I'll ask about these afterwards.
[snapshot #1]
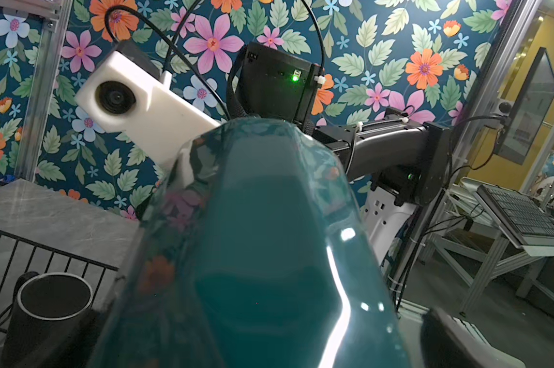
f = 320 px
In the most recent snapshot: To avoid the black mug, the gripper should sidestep right.
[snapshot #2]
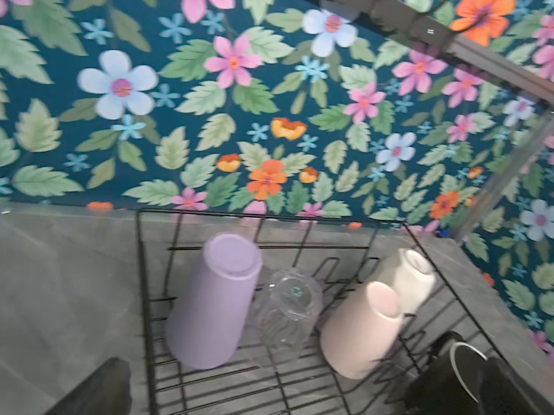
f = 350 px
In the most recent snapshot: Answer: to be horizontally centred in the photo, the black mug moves left.
